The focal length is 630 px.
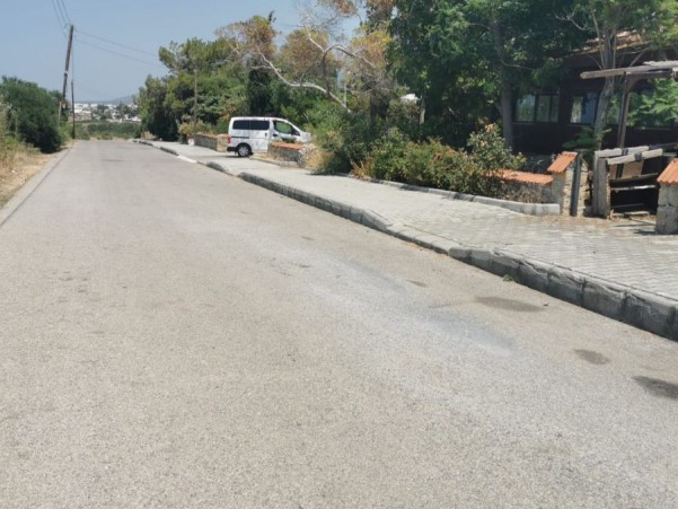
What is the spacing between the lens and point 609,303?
5.97 meters

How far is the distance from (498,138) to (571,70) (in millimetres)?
7837

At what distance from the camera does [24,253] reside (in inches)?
314

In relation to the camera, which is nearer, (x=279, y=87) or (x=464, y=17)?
(x=464, y=17)

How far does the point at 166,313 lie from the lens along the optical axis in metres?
5.59

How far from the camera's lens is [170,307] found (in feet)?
18.9

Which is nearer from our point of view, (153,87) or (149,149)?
(149,149)

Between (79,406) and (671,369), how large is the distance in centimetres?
410

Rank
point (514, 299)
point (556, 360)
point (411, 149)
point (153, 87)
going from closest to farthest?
point (556, 360), point (514, 299), point (411, 149), point (153, 87)

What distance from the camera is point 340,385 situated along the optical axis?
4.16 m

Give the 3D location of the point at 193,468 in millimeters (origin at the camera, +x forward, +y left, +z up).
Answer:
(3111, 713, -1050)

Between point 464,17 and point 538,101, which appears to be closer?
point 464,17

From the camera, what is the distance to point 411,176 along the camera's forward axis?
1527 centimetres

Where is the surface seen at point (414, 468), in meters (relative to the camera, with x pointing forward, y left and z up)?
(3.19, -0.38, -1.07)

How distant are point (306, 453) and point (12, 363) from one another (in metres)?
2.33

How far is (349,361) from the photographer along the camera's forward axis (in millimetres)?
4592

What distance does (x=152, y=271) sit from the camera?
279 inches

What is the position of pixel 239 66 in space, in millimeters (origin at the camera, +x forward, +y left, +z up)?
(43480, 6824, 12948)

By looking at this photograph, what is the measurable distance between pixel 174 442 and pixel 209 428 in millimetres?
231

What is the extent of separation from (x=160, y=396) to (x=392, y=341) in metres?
1.92

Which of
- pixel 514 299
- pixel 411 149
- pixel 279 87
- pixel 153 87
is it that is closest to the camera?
pixel 514 299

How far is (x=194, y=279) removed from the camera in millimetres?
6776

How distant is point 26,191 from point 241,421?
13.7 m
